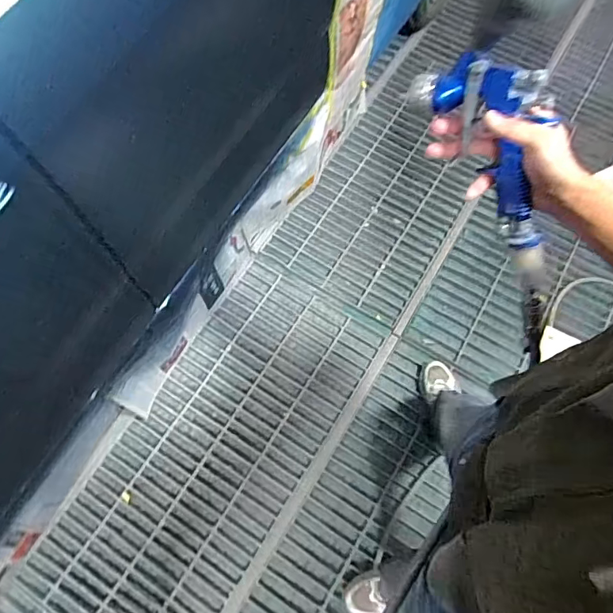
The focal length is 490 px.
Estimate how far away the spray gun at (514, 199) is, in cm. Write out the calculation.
Edge pixels: (415, 77), (543, 265)
Real size ≈ 23.5 cm
Apparent size = sqrt((543 - 415)^2 + (265 - 77)^2) = 227 px
Distance from the camera = focal length * real size / apparent size = 490 * 23.5 / 227 = 50.7 cm
